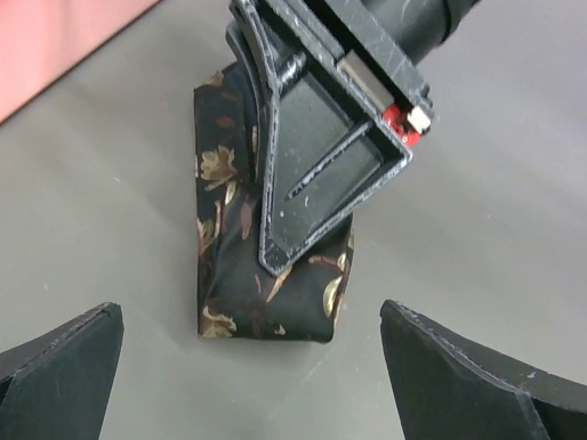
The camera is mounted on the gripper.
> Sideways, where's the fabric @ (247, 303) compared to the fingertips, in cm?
About 0.1 centimeters to the left.
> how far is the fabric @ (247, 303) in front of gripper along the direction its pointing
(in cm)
3.5 centimeters forward.
